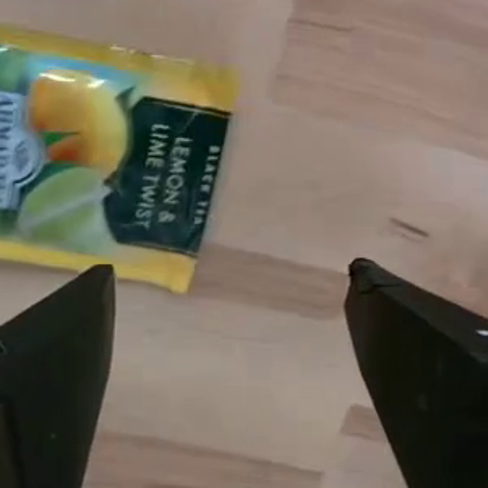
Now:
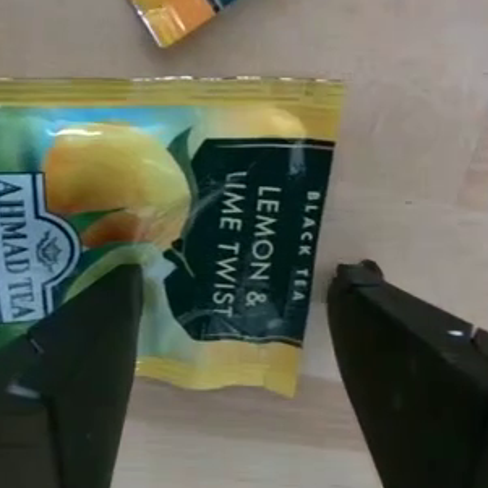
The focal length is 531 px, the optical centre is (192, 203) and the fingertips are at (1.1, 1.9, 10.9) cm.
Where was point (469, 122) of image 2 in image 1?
[274, 37]
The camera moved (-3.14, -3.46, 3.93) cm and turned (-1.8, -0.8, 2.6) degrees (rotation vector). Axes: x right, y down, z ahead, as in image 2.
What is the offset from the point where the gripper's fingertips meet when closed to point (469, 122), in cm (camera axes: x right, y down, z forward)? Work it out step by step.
Match in image 1: (274, 37)
Lens distortion: small
Without the rotation = (274, 37) rotated by (1.8, 0.8, -2.6) degrees = (274, 14)
Parallax in x = 274 - 469 = -195 px
Pixels from centre = 274 - 192 = 82 px
Depth = (focal length * move right - pixels from centre * move ahead) / parallax = (531 * (-3.14) - 82 * 3.93) / (-195) = (-1667.34 - 322.26) / (-195) = -1989.6 / (-195) = 10.2 cm
Right of the camera = (x - centre x) * depth / focal length = (469 - 192) * 10.2 / 531 = 5.3 cm
Down from the camera = (y - centre y) * depth / focal length = (122 - 203) * 10.2 / 531 = -1.6 cm
Offset = (right, down, depth) - fingertips = (5.3, -1.6, 10.2) - (1.1, 1.9, 10.9) = (4.2, -3.5, -0.7) cm
Between the fingers? no
